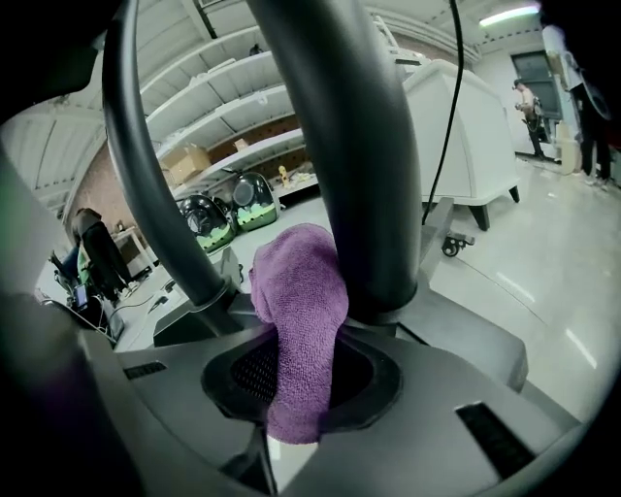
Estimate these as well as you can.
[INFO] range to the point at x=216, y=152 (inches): 57.4
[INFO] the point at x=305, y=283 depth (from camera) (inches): 3.6
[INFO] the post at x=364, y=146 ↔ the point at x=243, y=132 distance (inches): 81.6
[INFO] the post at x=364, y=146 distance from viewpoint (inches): 1.8
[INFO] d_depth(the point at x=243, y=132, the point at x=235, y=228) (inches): 11.9
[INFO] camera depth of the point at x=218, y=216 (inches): 36.3
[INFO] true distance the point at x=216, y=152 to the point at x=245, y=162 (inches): 23.0
